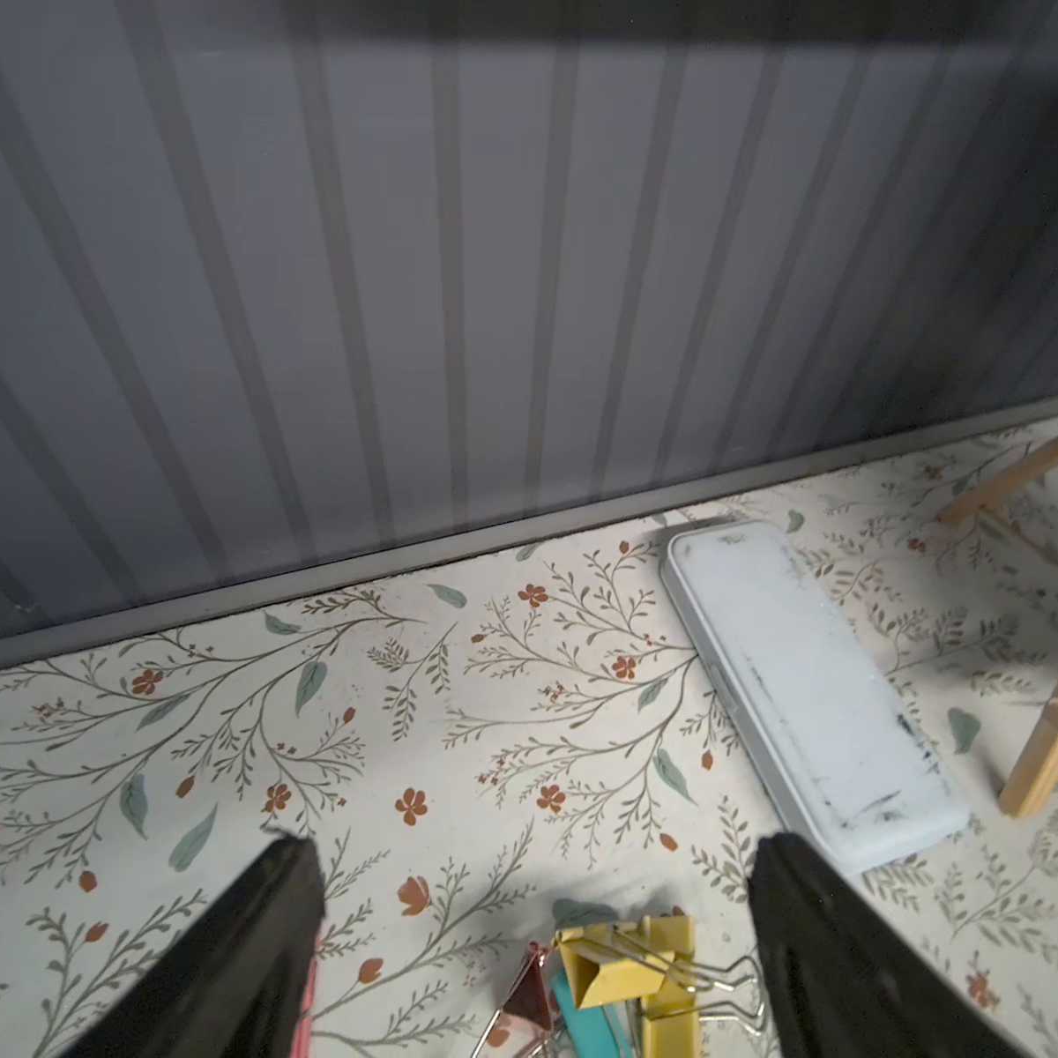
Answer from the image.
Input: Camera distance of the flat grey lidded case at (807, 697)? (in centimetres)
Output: About 33.1 centimetres.
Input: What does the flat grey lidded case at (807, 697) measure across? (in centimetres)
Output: About 9.1 centimetres.
